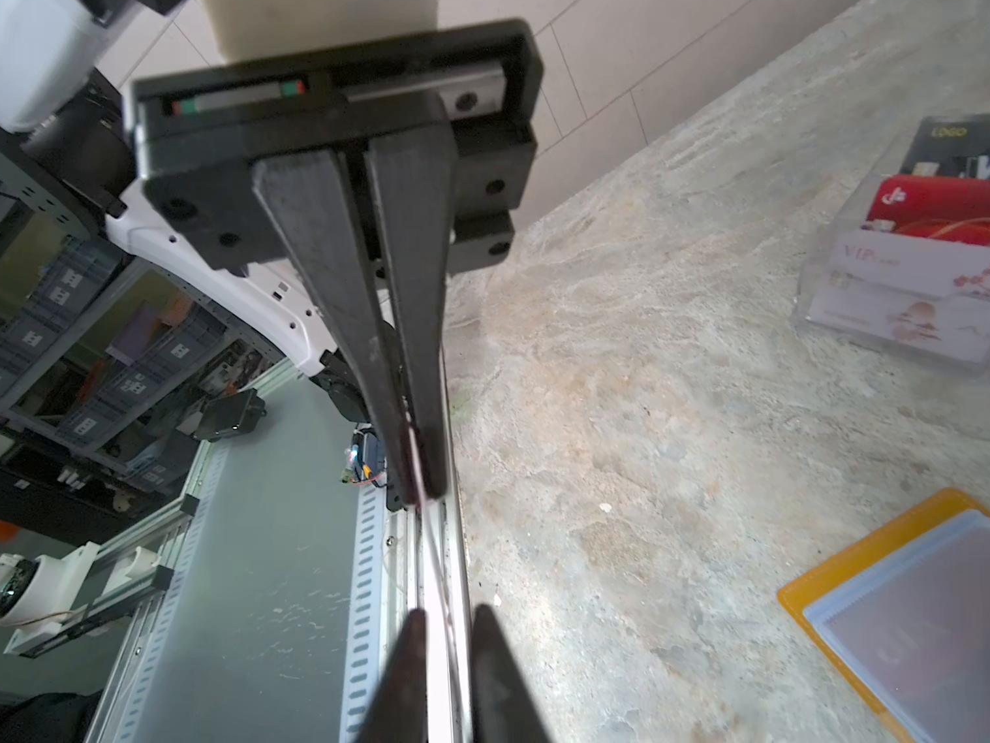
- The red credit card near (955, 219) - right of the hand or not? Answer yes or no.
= Yes
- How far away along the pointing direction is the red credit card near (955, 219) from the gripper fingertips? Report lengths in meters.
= 0.214
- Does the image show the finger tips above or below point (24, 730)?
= Above
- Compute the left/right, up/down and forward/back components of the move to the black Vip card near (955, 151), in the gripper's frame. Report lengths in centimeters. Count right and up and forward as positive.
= [32.3, 8.4, 24.0]
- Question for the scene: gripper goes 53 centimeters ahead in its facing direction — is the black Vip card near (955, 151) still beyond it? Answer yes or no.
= No
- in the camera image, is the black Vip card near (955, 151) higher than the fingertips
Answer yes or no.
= Yes
